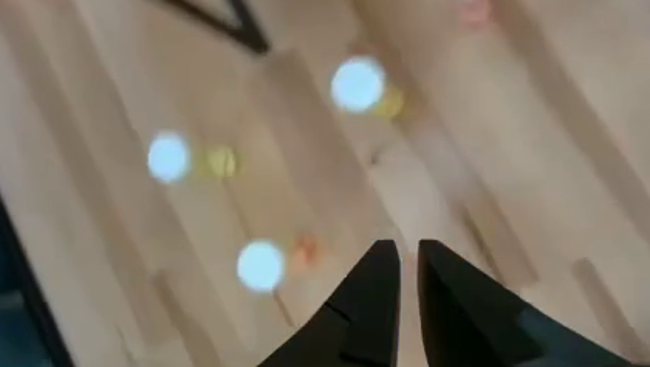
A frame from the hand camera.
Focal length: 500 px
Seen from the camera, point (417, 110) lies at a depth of 301 millimeters.
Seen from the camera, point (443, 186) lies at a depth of 297 millimeters.
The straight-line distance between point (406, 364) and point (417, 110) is 156 millimeters.
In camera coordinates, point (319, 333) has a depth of 66 millimeters.
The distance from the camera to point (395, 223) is 309 millimeters.
